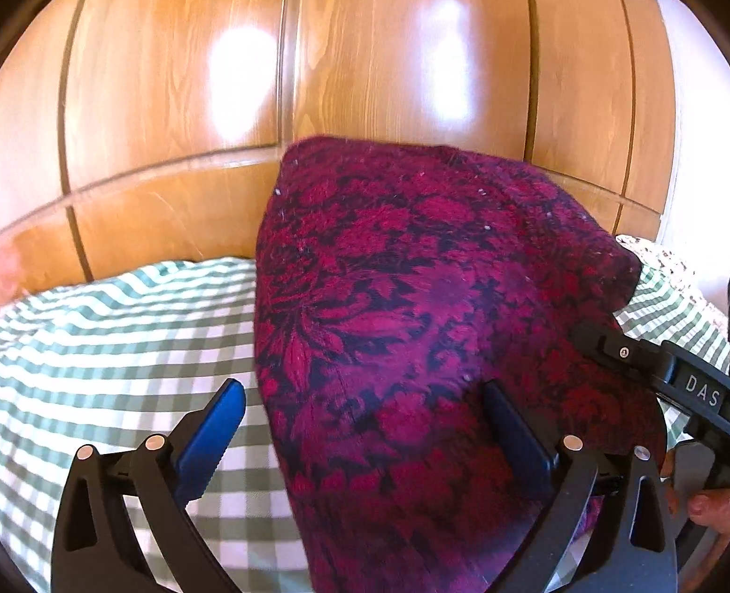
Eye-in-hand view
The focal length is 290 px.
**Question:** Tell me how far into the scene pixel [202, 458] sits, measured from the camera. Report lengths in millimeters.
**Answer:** Maybe 68 mm.

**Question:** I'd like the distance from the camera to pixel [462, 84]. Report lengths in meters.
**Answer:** It's 0.346 m away.

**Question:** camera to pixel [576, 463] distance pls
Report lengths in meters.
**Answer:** Pixel [576, 463] sits about 0.050 m away.

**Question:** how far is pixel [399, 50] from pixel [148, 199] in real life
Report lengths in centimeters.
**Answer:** ~42.3 cm

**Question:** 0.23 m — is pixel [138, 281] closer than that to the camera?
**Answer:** No

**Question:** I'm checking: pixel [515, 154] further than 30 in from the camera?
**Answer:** No

